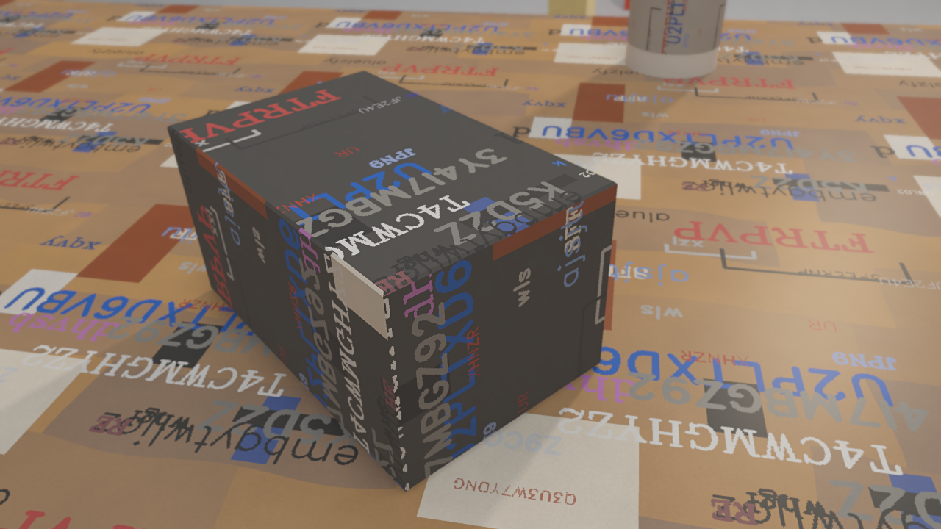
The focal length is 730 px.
The distance between the camera and the box @ <401, 259> comes out to 17.6 centimetres.
The camera is separated from pixel <330, 414> by 23.0 centimetres.
When pixel <451, 188> and pixel <695, 365> are compared by distance to the camera, the closer is pixel <451, 188>.
In the real scene, pixel <349, 430> and the box @ <401, 259> are separated by 7.1 centimetres, point to point.
The depth of pixel <592, 175> is 21.0 centimetres.
From where the picture was taken, pixel <513, 365> is about 21.2 centimetres away.
distance from pixel <451, 188> to pixel <592, 175> is roughly 4.1 centimetres
